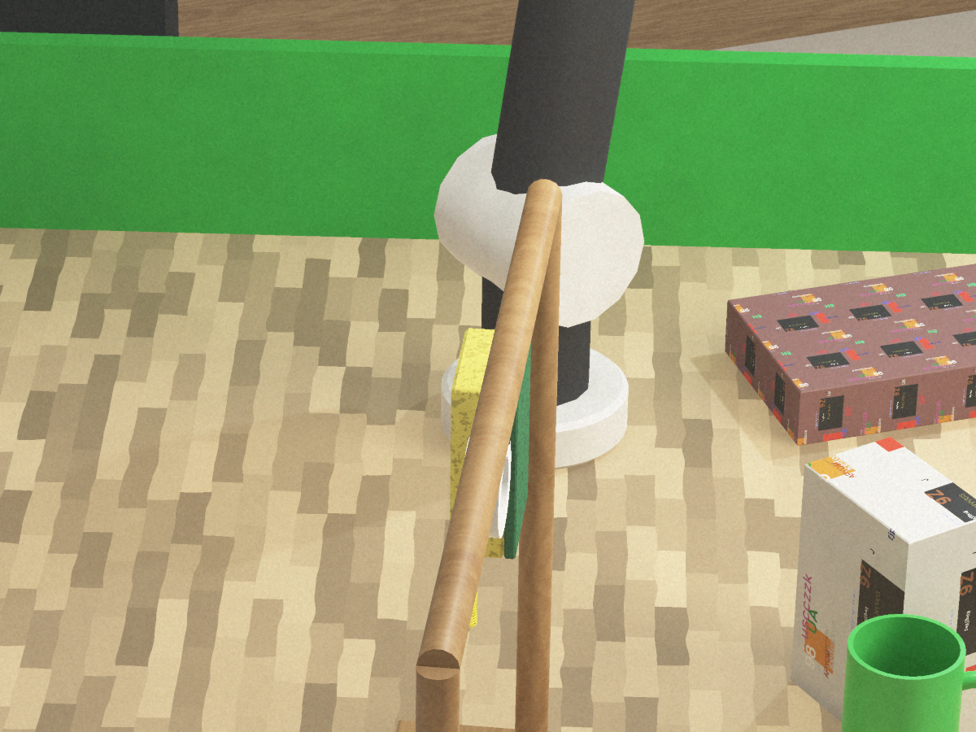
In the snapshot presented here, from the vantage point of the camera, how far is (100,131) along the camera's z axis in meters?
2.793

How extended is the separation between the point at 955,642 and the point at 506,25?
9.599 ft

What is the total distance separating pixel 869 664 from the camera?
7.272 feet

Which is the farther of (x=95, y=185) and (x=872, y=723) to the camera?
(x=95, y=185)

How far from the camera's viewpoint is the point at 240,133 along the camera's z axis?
2791 mm

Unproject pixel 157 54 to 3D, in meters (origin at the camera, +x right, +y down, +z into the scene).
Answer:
(-0.236, -0.222, 2.762)

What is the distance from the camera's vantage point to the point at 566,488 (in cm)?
252.8

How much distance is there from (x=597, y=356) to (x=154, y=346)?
0.314 metres

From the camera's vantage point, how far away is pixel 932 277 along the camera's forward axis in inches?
106.31

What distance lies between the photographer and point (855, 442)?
101.74 inches

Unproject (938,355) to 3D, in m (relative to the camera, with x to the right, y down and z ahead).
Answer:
(0.303, -0.007, 2.605)

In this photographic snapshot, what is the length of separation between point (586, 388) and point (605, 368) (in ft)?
0.104

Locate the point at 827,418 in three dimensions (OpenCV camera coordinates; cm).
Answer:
(22.6, 3.5, 257.6)

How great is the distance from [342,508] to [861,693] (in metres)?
0.458

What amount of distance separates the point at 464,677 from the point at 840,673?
228mm

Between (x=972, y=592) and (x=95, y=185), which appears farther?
(x=95, y=185)

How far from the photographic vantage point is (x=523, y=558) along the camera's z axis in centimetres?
218.6

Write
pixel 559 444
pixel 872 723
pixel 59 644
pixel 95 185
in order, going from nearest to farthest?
pixel 872 723 → pixel 59 644 → pixel 559 444 → pixel 95 185

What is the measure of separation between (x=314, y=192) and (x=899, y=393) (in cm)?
48.3

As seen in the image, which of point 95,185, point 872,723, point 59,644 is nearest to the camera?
point 872,723

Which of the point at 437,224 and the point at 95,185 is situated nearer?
the point at 437,224

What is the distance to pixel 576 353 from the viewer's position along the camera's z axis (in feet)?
8.337

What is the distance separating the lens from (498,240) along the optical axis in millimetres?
2481
